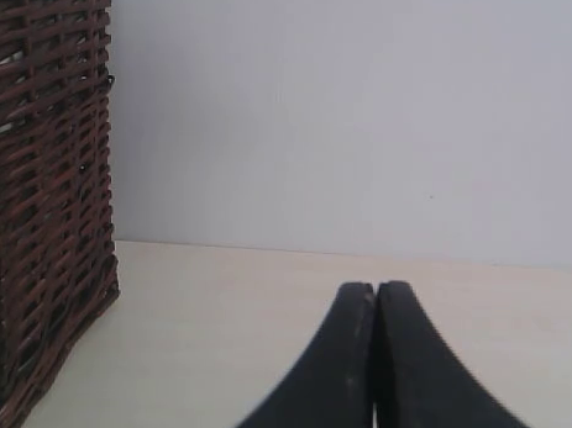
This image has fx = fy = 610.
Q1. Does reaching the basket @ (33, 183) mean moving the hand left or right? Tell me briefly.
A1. Left, that's it.

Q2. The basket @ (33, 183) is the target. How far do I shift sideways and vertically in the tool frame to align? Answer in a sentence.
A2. The gripper should go 0.217 meters to the left and 0.081 meters down.

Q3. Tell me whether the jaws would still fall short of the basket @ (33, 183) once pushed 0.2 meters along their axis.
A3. yes

